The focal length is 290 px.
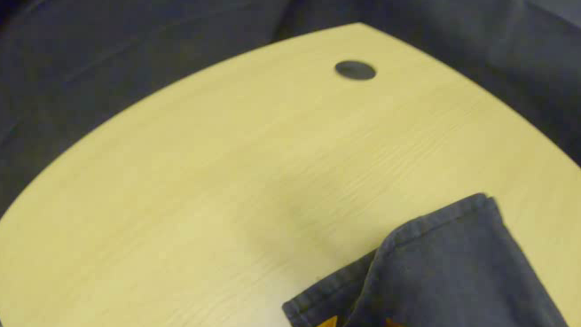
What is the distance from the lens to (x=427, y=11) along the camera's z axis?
535mm

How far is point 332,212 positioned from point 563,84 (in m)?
0.497

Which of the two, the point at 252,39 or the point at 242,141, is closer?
the point at 242,141

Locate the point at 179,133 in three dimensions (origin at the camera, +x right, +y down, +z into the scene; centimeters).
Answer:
(-15.7, -5.2, 37.9)

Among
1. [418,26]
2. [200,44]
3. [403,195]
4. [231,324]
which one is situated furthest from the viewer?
[200,44]

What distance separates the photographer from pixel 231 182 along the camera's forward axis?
1.047ft

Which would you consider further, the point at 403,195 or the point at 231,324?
the point at 403,195

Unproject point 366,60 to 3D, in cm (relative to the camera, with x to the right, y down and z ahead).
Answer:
(12.7, -22.1, 48.3)

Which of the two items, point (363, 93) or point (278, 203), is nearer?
point (278, 203)

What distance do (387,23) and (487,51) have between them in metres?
0.326

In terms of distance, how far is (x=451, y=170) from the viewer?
0.315 m

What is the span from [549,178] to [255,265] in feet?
1.446

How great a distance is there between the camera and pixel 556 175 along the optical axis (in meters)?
0.304

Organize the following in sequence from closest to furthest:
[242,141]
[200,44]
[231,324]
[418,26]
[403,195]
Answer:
[231,324] < [403,195] < [242,141] < [418,26] < [200,44]

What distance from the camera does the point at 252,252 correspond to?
0.265 metres

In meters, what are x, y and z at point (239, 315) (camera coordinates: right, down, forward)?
(-0.055, 0.154, 0.225)

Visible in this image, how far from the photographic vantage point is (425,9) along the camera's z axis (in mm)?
537

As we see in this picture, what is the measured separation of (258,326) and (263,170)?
7.44 inches

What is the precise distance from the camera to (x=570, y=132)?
0.339m

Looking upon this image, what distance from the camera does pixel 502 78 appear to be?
43.9cm

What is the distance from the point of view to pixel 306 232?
27.4 centimetres

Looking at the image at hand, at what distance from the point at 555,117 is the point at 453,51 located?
0.280m

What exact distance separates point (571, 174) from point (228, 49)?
1.123 metres
